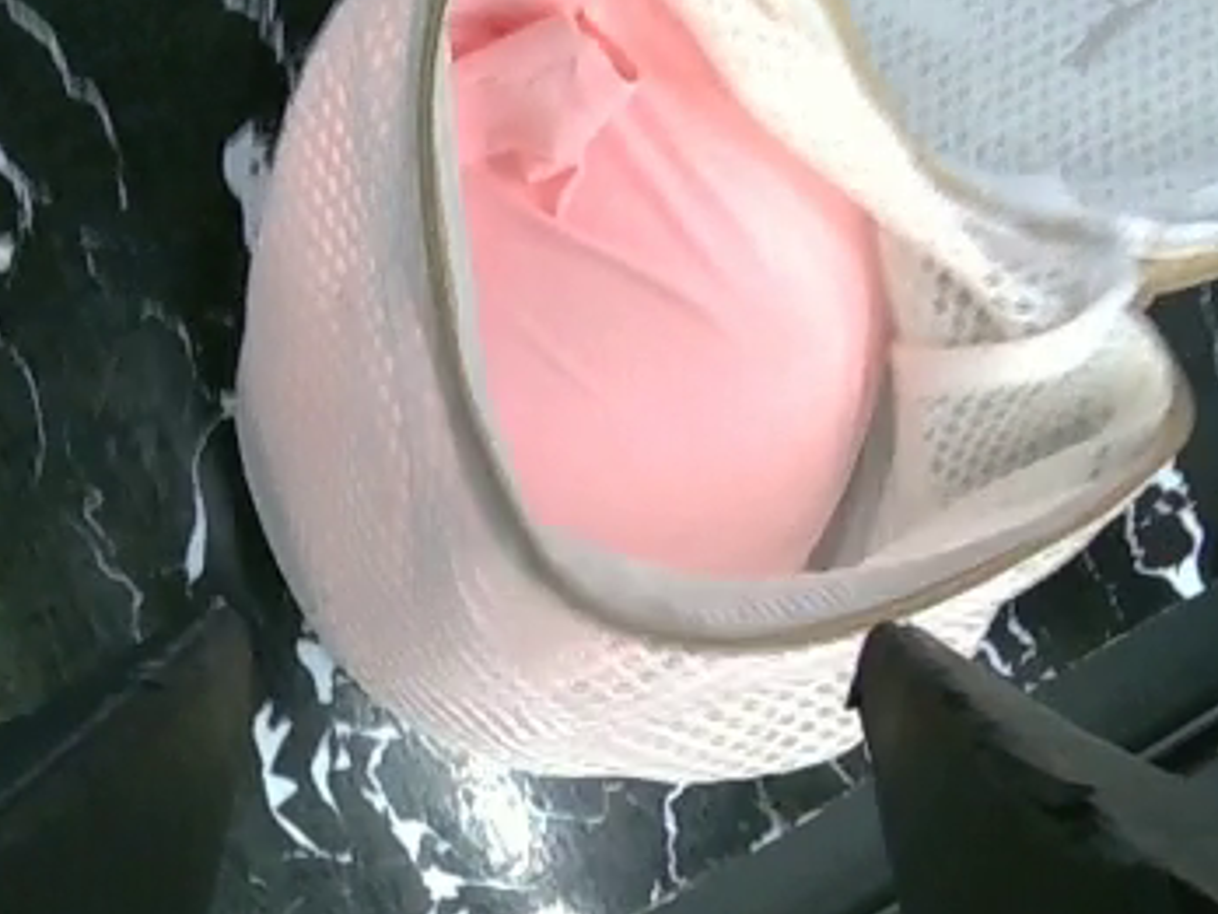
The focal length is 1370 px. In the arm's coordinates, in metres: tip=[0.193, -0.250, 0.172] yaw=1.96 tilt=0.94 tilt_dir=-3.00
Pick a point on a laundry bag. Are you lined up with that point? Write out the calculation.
Laundry bag: pixel (544, 653)
Going straight down, the gripper lands at: (429, 618)
Offset right in the picture: about 0.013 m
Offset up in the picture: about -0.004 m
Picture right, in the arm's axes = (cos(yaw), sin(yaw)) = (cos(1.96), sin(1.96)) = (-0.379, 0.925)
Picture up, in the arm's axes = (-sin(yaw), cos(yaw)) = (-0.925, -0.379)
Move = offset right * picture right + offset up * picture up = 0.013 * (-0.379, 0.925) + (-0.004) * (-0.925, -0.379) = (-0.001, 0.014) m
Target = tip + move = (0.193, -0.250) + (-0.001, 0.014) = (0.192, -0.236) m
Length of the move = sqrt((-0.001)^2 + 0.014^2) = 0.014 m
Lined up (within 0.02 m)? 0.014 < 0.02, so yes
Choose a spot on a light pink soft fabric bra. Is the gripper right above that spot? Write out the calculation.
Light pink soft fabric bra: pixel (684, 327)
Going straight down, the gripper lands at: (429, 618)
Offset right in the picture: about 0.057 m
Offset up in the picture: about 0.054 m
Picture right, in the arm's axes = (cos(yaw), sin(yaw)) = (cos(1.96), sin(1.96)) = (-0.379, 0.925)
Picture up, in the arm's axes = (-sin(yaw), cos(yaw)) = (-0.925, -0.379)
Move = offset right * picture right + offset up * picture up = 0.057 * (-0.379, 0.925) + 0.054 * (-0.925, -0.379) = (-0.072, 0.032) m
Target = tip + move = (0.193, -0.250) + (-0.072, 0.032) = (0.121, -0.218) m
Length of the move = sqrt((-0.072)^2 + 0.032^2) = 0.079 m
Lined up (within 0.02 m)? 0.079 >= 0.02, so no
